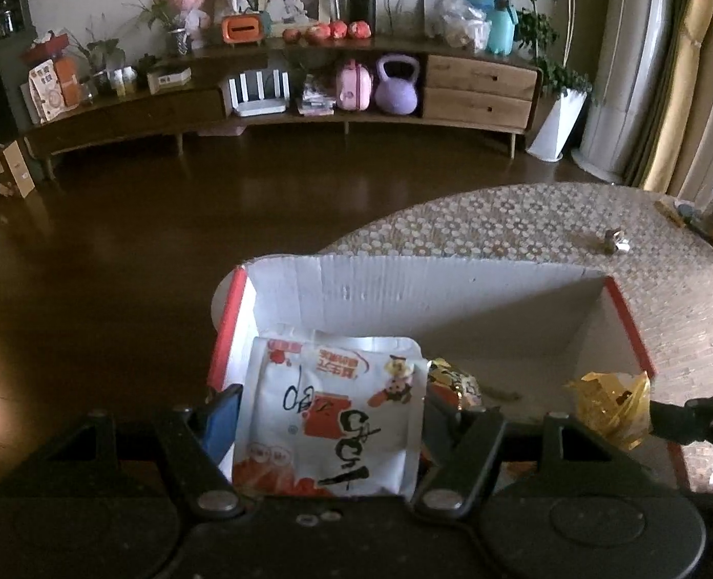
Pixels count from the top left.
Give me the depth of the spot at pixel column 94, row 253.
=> That's 118 centimetres.
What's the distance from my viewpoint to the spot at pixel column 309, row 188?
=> Roughly 141 centimetres from the viewpoint.
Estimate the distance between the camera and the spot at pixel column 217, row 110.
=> Its depth is about 146 centimetres.
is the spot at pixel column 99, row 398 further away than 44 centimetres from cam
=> Yes
